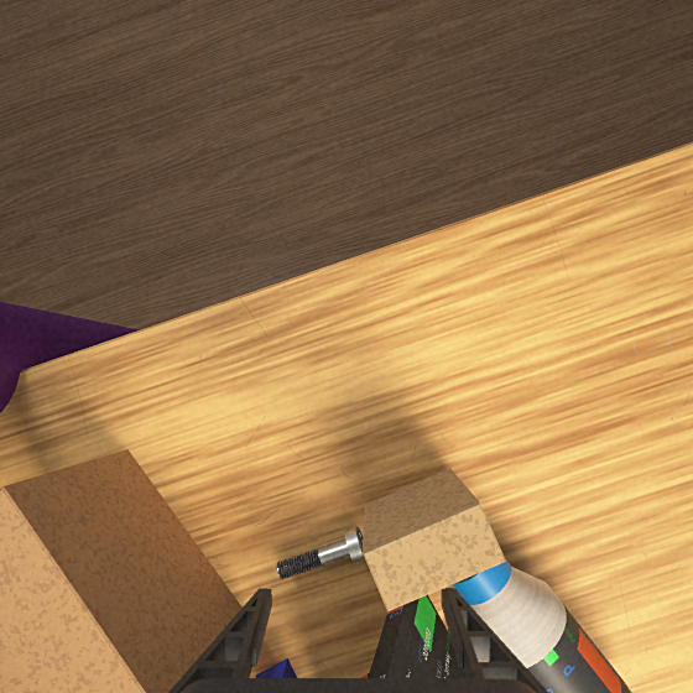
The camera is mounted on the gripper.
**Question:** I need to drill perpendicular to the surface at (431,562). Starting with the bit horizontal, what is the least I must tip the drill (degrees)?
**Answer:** ~90 deg.

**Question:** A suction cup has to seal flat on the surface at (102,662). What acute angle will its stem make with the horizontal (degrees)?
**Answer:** ~90 deg.

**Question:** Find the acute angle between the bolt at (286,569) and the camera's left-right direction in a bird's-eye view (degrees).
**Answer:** ~19 deg.

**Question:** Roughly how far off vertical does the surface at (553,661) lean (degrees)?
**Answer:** ~81 deg.

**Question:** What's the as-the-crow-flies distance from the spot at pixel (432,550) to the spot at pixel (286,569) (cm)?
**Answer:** ~10.0cm.

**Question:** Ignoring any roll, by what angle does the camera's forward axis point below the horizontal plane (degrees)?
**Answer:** ~85 deg.

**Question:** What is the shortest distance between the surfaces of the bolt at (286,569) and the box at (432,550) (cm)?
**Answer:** ~0.8cm.

